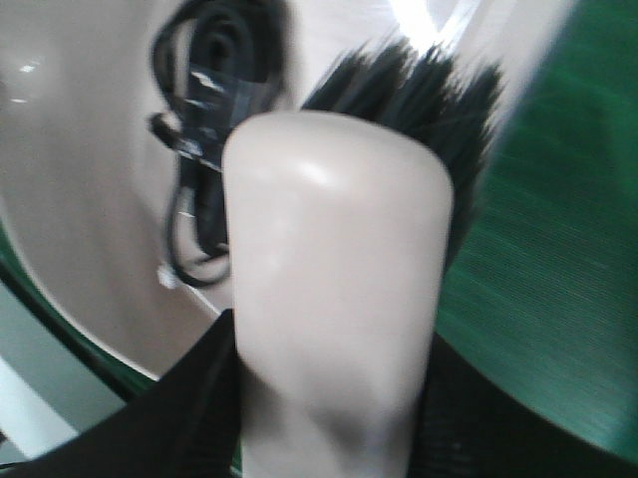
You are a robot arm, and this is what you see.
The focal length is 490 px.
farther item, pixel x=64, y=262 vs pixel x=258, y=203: Pixel x=64, y=262
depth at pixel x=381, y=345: 9.1 centimeters
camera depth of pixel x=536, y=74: 16.8 centimeters
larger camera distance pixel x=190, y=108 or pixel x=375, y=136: Pixel x=190, y=108
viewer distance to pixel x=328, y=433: 9.6 centimeters
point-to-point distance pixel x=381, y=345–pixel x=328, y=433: 2.1 centimeters
